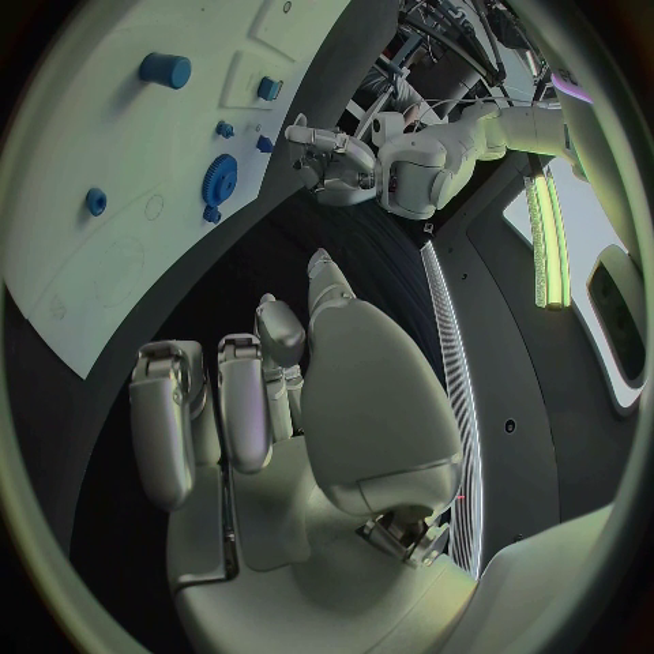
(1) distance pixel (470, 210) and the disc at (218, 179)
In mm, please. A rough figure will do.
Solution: approximately 3244 mm
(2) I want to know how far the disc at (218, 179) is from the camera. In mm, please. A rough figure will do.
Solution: approximately 179 mm
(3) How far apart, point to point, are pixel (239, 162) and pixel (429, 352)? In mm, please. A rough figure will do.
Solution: approximately 1430 mm
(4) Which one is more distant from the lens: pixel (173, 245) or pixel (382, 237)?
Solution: pixel (382, 237)
